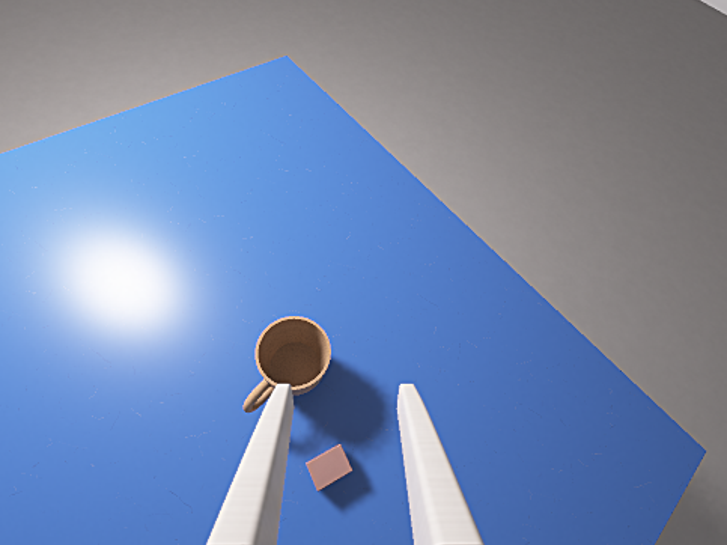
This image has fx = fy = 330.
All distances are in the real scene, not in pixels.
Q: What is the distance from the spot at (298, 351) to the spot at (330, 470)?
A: 13.9 cm
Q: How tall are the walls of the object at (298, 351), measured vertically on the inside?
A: 7.3 cm
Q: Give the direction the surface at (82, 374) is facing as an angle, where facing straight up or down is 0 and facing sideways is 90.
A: 0 deg
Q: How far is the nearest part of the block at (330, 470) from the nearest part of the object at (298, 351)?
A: 6.5 cm
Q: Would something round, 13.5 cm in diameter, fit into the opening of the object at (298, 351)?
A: nope
